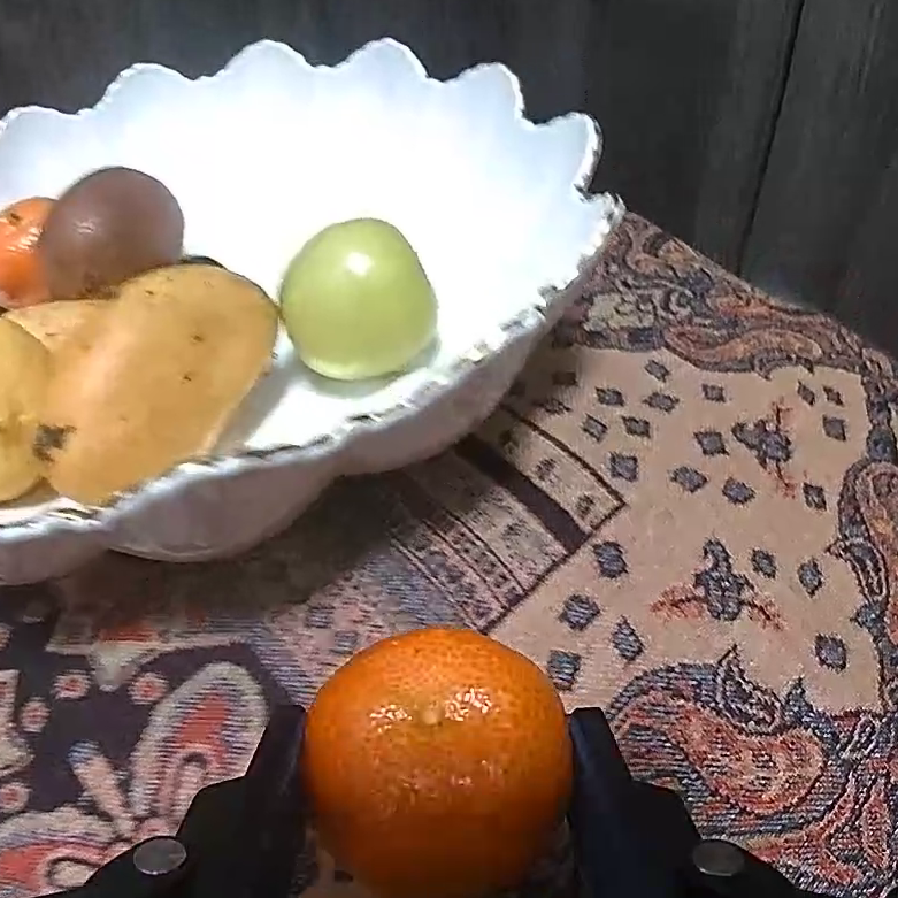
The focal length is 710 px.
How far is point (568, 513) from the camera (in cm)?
18.9
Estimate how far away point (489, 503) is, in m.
0.191
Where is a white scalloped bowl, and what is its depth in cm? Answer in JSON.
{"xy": [445, 122], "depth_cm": 24.3}
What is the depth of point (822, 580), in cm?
17.4
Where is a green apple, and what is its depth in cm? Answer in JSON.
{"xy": [358, 314], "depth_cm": 18.3}
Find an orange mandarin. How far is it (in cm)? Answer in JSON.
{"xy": [436, 762], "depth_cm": 9.6}
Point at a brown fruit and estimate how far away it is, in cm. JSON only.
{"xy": [110, 228], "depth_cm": 19.9}
